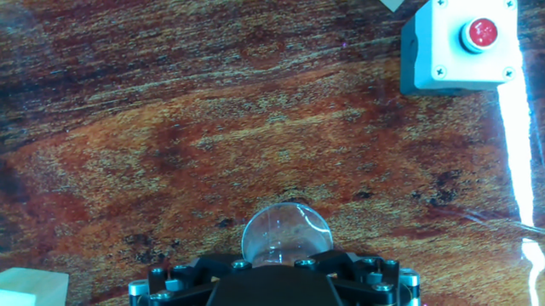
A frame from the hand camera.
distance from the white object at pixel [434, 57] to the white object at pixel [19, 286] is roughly 42 cm
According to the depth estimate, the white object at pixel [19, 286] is 35 cm from the camera.
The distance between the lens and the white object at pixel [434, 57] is 33 cm.
